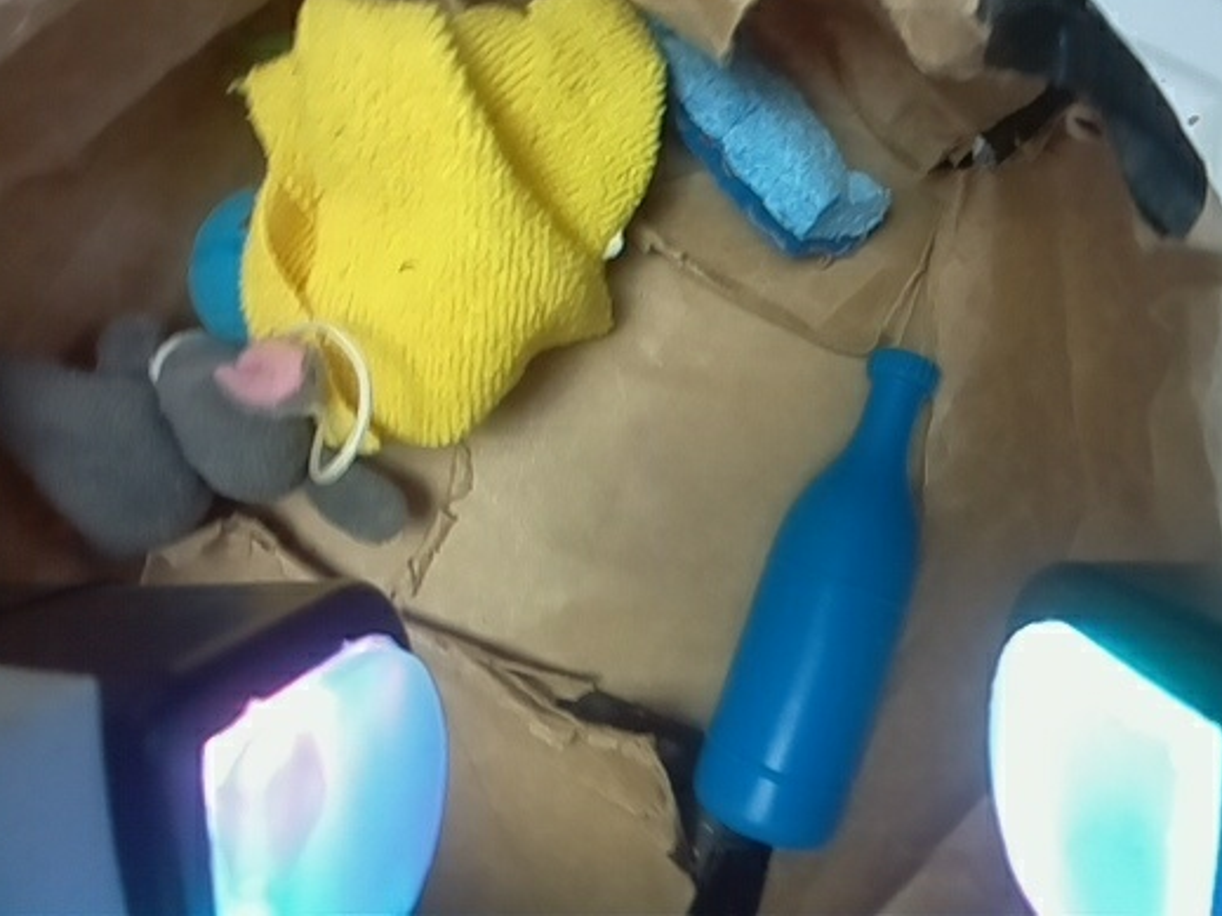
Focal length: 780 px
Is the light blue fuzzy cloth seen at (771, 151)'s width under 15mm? No
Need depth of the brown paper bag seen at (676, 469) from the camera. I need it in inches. Around 7.5in
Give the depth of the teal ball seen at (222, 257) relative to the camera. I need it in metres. Around 0.155m
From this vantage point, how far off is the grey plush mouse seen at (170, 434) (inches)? Around 6.1in
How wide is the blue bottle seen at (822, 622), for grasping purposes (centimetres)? Around 3.1cm
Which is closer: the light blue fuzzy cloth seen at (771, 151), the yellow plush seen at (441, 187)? The yellow plush
